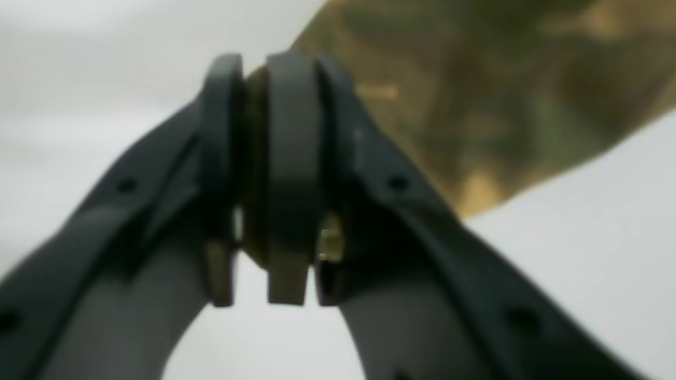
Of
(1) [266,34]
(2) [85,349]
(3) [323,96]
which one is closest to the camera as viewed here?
(2) [85,349]

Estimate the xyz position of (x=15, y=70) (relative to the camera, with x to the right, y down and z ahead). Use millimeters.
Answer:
(-139, -51, 235)

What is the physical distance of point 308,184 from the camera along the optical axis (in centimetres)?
8.8

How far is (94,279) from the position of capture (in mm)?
67

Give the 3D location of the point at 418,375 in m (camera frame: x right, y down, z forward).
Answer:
(0.010, 0.024, 0.081)

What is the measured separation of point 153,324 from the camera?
0.087m

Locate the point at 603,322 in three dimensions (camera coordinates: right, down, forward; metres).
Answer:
(0.089, 0.044, 0.217)

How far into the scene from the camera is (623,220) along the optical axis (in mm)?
205

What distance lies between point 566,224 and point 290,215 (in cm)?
14.6

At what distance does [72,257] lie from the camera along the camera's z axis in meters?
0.069

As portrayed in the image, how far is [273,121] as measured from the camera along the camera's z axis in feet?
0.296

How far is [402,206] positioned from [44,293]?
0.152ft

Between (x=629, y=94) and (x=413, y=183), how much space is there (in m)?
0.123

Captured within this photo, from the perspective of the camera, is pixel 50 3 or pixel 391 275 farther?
pixel 50 3

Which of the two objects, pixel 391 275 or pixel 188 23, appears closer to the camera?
pixel 391 275

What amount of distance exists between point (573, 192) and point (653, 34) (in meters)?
0.055

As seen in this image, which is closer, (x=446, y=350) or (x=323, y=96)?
(x=446, y=350)

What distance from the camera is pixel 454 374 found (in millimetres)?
70

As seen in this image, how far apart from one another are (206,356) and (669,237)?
0.184 meters

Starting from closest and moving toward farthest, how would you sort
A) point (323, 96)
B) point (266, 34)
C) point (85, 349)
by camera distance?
point (85, 349) < point (323, 96) < point (266, 34)

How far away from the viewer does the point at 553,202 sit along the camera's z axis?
20.7 centimetres

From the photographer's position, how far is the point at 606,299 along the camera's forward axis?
214mm

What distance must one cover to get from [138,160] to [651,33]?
0.153m
